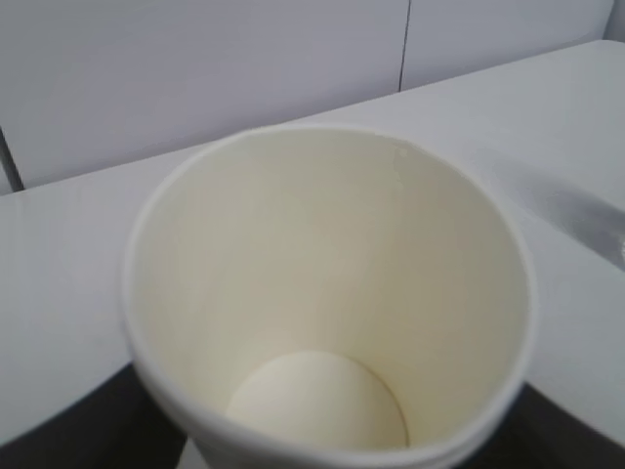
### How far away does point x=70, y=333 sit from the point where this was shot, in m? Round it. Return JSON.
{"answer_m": 0.25}

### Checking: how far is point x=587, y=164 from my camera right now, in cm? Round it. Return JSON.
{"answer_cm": 40}

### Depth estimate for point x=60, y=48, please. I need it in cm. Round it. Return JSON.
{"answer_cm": 33}

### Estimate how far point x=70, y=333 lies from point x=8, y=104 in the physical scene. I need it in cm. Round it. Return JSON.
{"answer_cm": 18}

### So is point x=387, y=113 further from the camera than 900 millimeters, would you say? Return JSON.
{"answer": false}

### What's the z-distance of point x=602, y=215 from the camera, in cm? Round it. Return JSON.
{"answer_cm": 34}

